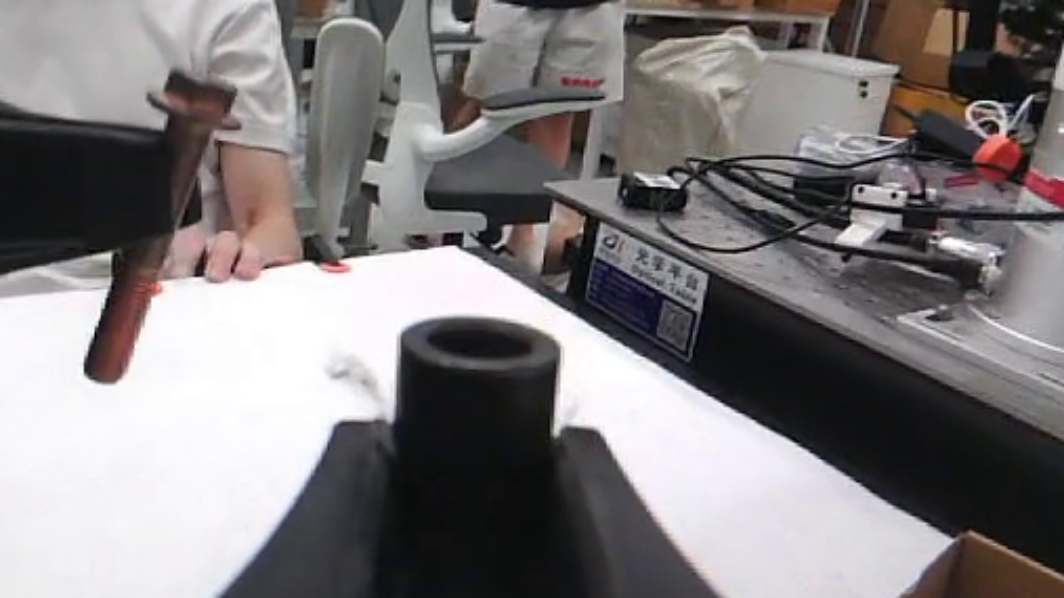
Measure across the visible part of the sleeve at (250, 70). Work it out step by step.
Real span ≈ 13.5 cm
Edges: (242, 0), (259, 148)
Apparent span = sqrt((259 - 242)^2 + (148 - 0)^2) = 149 px
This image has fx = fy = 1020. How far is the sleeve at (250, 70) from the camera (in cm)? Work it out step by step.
Depth = focal length * real span / apparent span = 1020 * 13.5 / 149 = 92.4 cm
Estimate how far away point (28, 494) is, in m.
0.459
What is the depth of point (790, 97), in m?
3.417
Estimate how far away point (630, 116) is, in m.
3.355
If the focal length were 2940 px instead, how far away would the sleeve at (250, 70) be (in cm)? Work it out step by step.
Depth = focal length * real span / apparent span = 2940 * 13.5 / 149 = 266.4 cm
